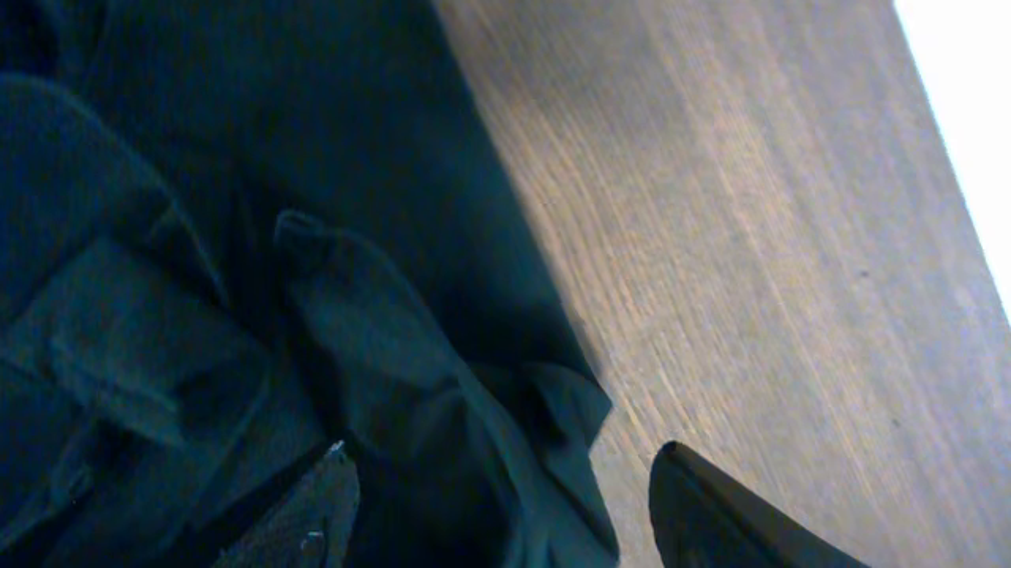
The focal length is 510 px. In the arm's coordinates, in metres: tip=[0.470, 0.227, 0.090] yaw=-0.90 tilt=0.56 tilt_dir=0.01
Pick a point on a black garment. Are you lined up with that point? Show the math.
Black garment: at (313, 109)
Spot straight below the gripper: (424, 398)
Gap right in the picture ≈ -0.032 m
Gap up in the picture ≈ 0.090 m
Picture right, in the arm's axes = (cos(yaw), sin(yaw)) = (cos(-0.90), sin(-0.90)) = (0.622, -0.783)
Picture up, in the arm's axes = (-sin(yaw), cos(yaw)) = (0.783, 0.622)
Move = gap right * picture right + gap up * picture up = -0.032 * (0.622, -0.783) + 0.090 * (0.783, 0.622) = (0.051, 0.081) m
New position = tip + move = (0.470, 0.227) + (0.051, 0.081) = (0.521, 0.308) m
Length of the move = sqrt(0.051^2 + 0.081^2) = 0.096 m
Lined up (within 0.02 m)? 0.096 >= 0.02, so no
